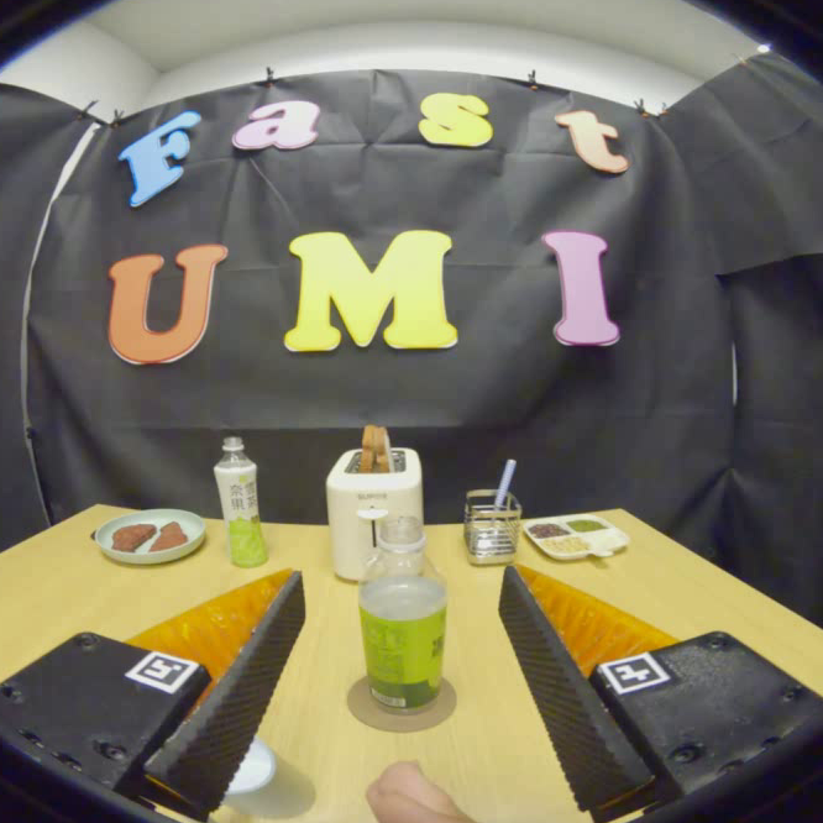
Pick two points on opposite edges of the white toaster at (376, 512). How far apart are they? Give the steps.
Actual size ~ 12.2 cm
Edges: (327, 515), (423, 511)
Size in pixels = sqrt((423 - 327)**2 + (515 - 511)**2) = 96 px
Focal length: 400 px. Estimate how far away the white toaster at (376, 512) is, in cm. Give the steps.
Depth = focal length * actual size / size in pixels = 400 * 12.2 / 96 = 50.8 cm
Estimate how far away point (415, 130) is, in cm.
71.8
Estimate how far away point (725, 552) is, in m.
0.749
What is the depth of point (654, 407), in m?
0.791
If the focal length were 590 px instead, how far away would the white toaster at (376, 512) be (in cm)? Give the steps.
Depth = focal length * actual size / size in pixels = 590 * 12.2 / 96 = 75.0 cm
